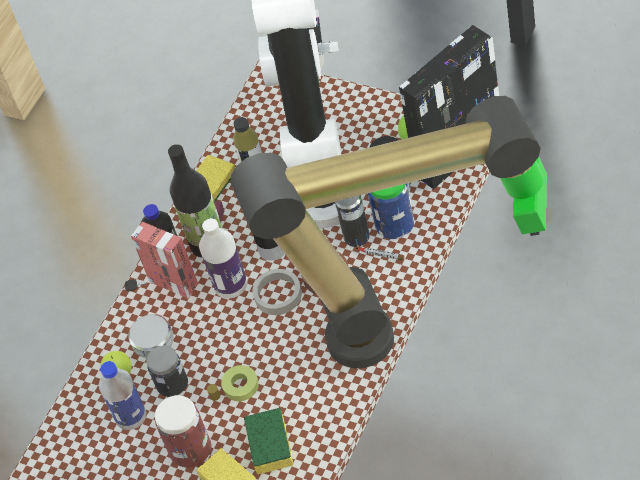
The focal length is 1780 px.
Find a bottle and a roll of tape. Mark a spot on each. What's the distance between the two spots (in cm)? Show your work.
Bottle: at (222, 260), depth ~ 343.8 cm
Roll of tape: at (272, 277), depth ~ 353.9 cm
Offset across the image ~ 10.0 cm
Depth offset = 353.9 - 343.8 = 10.1 cm
Distance = sqrt(offset across the image**2 + depth offset**2) = sqrt(10.0**2 + 10.1**2) = 14.2 cm
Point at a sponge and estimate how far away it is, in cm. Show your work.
Location: (268, 441)
Edge pixels: (262, 412), (274, 469)
Size in the image = sqrt((274 - 262)**2 + (469 - 412)**2) = 58 px
Actual size ~ 11.3 cm
Depth = focal length * actual size / size in the image = 1780 * 11.3 / 58 = 346.8 cm
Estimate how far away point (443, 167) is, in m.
3.09
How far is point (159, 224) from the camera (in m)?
3.52
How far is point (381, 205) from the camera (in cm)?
347.0
